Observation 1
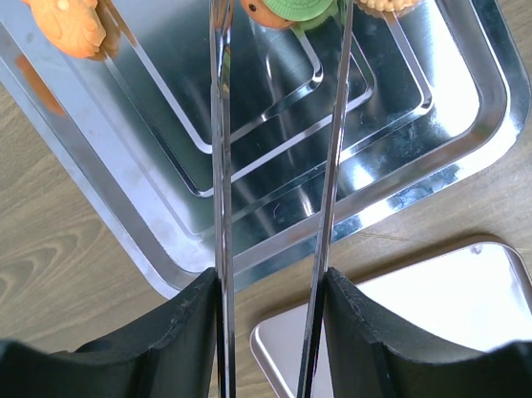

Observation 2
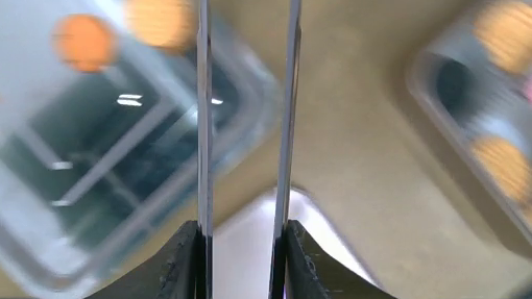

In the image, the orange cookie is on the left.
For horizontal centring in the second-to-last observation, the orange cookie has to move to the right.
